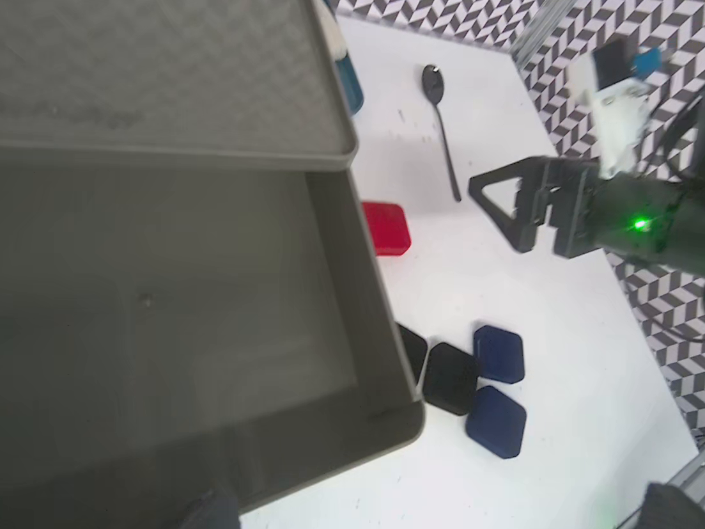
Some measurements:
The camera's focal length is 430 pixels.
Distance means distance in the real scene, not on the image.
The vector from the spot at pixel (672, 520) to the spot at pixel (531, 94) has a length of 88.9 centimeters.
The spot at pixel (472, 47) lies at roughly 75.2 centimeters from the camera.
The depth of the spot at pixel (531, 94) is 81.6 centimeters.
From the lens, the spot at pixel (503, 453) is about 42.9 centimeters away.
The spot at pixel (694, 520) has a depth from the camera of 6.5 centimeters.
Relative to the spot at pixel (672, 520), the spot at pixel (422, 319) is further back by 40.5 centimeters.
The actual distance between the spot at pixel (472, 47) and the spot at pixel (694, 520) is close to 81.9 centimeters.
